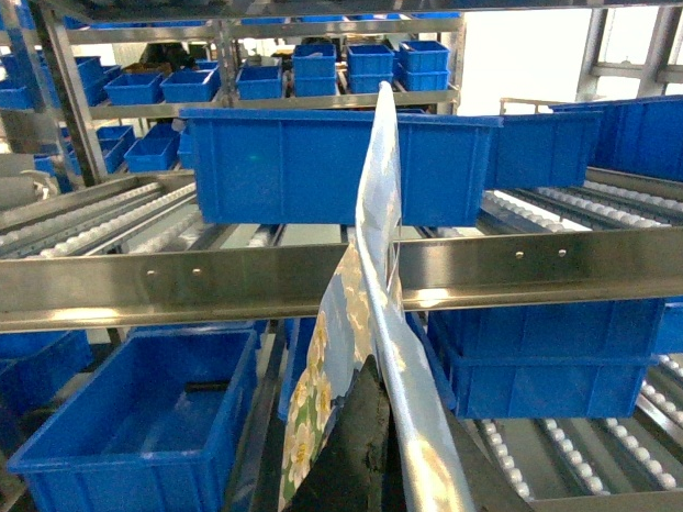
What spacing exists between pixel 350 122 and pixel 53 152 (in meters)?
0.982

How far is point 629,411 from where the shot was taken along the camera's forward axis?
3.159 feet

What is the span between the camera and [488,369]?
3.352ft

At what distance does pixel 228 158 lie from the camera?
26.36 inches

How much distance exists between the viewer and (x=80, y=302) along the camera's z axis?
594 mm

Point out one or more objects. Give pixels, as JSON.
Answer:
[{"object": "bag", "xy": [373, 325]}]

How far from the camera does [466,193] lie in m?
0.692

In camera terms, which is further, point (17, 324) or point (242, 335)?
point (242, 335)

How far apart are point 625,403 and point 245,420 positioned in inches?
34.45

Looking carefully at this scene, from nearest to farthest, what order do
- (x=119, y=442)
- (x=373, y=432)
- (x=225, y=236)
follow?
(x=373, y=432) → (x=225, y=236) → (x=119, y=442)

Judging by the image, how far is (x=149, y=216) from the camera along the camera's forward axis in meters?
1.023

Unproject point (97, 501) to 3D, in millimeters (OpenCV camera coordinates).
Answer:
(-458, 462, 822)

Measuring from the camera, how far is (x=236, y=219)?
0.707 metres

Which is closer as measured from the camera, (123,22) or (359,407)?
(359,407)

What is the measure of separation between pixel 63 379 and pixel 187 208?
28.39 inches

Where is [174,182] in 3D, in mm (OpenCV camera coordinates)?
(-548, -240, 1464)

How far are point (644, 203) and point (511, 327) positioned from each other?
380 millimetres

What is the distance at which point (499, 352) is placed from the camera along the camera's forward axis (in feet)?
3.310
